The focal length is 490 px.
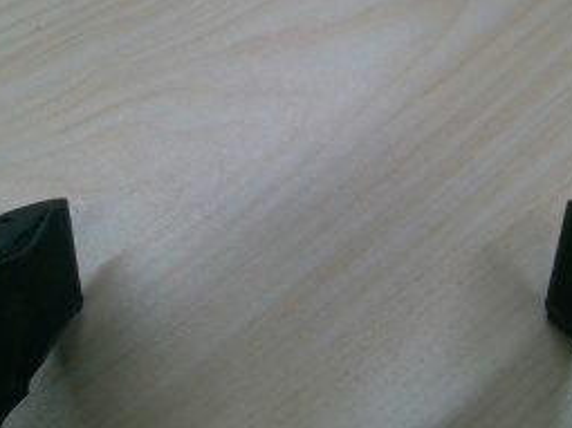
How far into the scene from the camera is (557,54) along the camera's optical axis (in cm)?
12.5

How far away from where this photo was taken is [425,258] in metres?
0.103

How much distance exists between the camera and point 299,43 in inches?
4.94

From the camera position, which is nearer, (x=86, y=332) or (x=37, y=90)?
(x=86, y=332)

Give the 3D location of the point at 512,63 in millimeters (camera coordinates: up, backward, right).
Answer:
(38, -123, 57)

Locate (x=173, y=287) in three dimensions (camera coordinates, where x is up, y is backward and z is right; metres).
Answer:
(-0.015, -0.102, -0.023)

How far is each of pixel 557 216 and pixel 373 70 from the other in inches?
2.13

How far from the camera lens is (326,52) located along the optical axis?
0.408 feet

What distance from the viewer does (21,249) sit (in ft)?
0.233

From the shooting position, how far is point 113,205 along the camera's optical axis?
0.354 feet

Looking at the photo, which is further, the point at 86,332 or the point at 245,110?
the point at 245,110

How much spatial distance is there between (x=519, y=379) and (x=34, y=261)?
88 millimetres

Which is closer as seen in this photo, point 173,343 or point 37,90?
point 173,343

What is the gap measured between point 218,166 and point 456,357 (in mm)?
64

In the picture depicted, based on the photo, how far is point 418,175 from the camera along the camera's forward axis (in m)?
0.111

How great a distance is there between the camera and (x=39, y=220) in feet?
0.253

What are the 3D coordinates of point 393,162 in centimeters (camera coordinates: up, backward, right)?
(1.2, -11.2, 2.5)

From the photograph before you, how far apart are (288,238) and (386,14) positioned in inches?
2.73

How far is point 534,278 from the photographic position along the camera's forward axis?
0.102 m

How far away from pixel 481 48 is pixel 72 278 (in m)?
0.111
